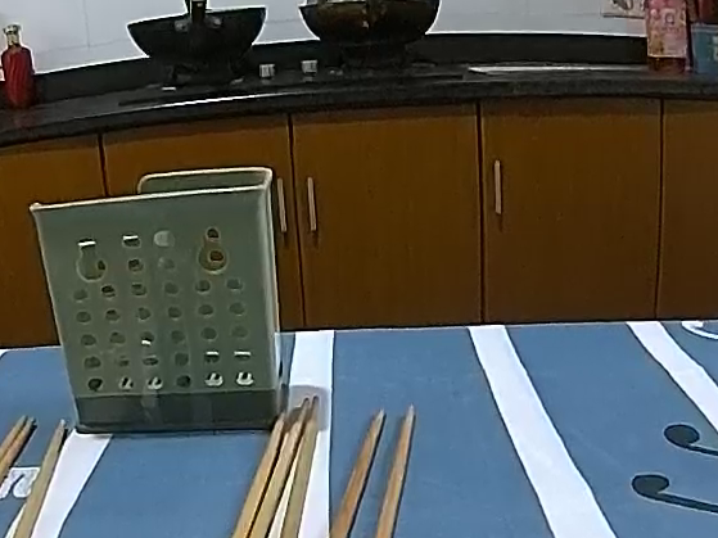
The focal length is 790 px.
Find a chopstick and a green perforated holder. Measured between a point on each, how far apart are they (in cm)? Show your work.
Chopstick: at (400, 459), depth ≈ 41.0 cm
Green perforated holder: at (158, 280), depth ≈ 43.4 cm
Gap across the image ≈ 16.2 cm
Depth gap = 43.4 - 41.0 = 2.4 cm
Straight-line distance = √(gap across the image² + depth gap²) = √(16.2² + 2.4²) = 16.4 cm
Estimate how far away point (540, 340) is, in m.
0.555
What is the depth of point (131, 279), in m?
0.436
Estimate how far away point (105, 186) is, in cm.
154.3
